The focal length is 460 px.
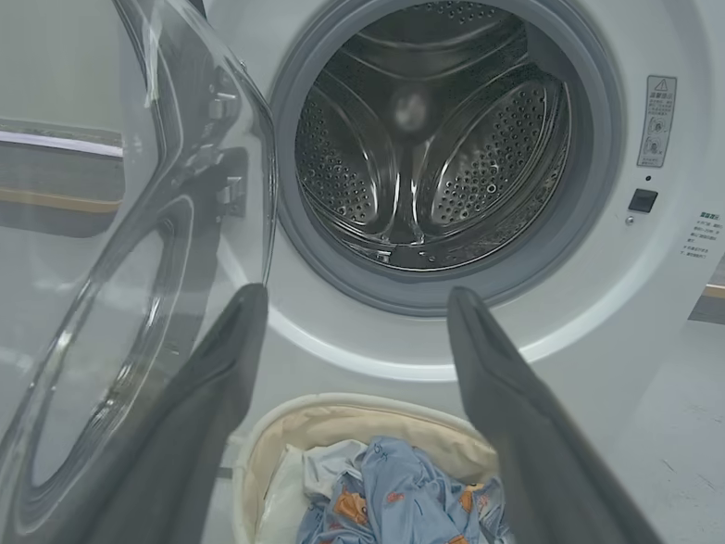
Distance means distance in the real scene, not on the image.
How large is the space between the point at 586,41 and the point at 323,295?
0.347 meters

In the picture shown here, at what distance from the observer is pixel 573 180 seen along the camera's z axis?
0.444 m

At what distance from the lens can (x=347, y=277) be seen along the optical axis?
1.643 ft

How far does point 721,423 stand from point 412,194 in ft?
2.578

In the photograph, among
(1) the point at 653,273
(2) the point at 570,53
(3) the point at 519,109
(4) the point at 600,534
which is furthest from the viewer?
(3) the point at 519,109

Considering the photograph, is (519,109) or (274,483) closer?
(274,483)

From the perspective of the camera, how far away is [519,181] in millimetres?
770

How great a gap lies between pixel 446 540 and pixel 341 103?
619 mm

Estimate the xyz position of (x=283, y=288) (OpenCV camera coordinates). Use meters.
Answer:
(-0.087, 0.018, 0.505)

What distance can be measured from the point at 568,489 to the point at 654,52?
1.429 feet

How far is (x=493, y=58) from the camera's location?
2.235ft

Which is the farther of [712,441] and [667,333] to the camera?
[712,441]

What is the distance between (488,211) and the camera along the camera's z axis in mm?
803

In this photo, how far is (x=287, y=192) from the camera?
1.455ft

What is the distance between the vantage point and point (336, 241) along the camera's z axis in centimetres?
48.6

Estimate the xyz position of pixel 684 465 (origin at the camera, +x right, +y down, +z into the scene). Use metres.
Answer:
(0.568, 0.343, 0.808)

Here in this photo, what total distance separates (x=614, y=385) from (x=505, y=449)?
54.0cm

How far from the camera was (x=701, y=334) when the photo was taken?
121.4 cm

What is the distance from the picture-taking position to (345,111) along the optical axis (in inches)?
29.39

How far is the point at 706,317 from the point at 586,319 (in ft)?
3.494

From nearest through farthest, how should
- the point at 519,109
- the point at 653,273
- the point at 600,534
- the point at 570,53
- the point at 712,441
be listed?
1. the point at 600,534
2. the point at 570,53
3. the point at 653,273
4. the point at 519,109
5. the point at 712,441

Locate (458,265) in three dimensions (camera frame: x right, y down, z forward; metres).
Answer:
(0.110, -0.007, 0.529)

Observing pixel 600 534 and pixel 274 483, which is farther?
pixel 274 483
